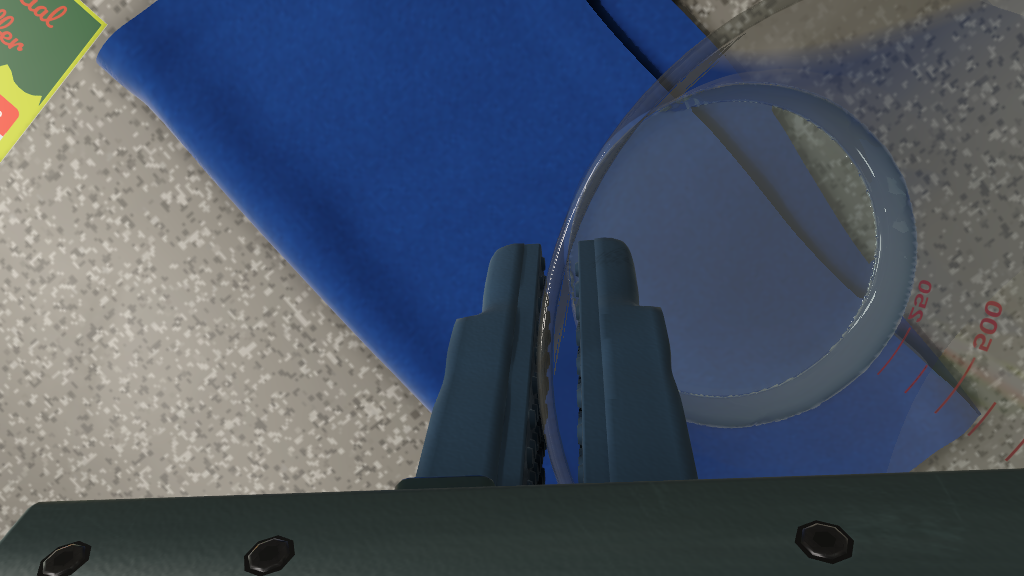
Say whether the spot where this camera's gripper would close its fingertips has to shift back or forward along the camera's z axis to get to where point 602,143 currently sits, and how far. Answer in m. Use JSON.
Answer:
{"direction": "forward", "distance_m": 0.117}

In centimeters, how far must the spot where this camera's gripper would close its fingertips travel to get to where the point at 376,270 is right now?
14.0

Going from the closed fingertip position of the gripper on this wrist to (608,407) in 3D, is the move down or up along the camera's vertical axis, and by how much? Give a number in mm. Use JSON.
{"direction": "down", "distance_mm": 18}

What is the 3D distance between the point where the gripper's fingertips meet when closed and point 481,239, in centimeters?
12.8

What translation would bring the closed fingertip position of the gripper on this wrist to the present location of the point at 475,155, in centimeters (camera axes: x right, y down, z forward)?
(-2.4, -4.8, 11.9)

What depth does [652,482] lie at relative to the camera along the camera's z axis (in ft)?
0.249

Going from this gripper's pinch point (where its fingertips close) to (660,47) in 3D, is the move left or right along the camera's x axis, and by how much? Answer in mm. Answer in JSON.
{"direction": "right", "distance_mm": 43}

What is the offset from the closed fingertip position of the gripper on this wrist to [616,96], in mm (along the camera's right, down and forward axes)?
(27, -68, 114)

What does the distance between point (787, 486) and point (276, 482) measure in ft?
0.920

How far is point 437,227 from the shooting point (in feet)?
0.946

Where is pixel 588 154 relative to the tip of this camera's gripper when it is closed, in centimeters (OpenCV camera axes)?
(1.7, -4.8, 11.8)

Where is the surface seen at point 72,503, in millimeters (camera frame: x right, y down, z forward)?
(-47, 23, 82)

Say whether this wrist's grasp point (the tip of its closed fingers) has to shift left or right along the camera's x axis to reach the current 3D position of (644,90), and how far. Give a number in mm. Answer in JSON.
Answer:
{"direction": "right", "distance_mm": 37}

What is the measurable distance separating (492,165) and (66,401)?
199mm

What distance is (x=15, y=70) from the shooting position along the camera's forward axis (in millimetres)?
291

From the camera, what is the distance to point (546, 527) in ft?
0.236

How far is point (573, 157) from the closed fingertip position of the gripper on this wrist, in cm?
12.8

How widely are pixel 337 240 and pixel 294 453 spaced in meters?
0.094

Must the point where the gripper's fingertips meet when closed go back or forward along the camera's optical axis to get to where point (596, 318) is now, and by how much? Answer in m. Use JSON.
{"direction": "back", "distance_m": 0.034}

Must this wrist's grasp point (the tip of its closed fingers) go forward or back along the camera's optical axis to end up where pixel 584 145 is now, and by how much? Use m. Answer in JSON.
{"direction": "forward", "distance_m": 0.118}
